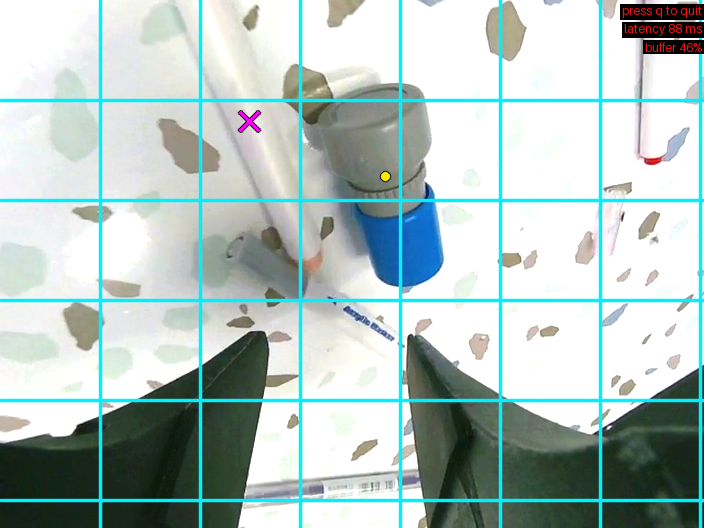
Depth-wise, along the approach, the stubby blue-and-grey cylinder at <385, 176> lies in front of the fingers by 0.9 inches.
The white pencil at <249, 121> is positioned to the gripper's left.
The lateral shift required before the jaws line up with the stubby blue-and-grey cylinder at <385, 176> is 0.6 inches right.
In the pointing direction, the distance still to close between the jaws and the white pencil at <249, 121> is 1.6 inches.
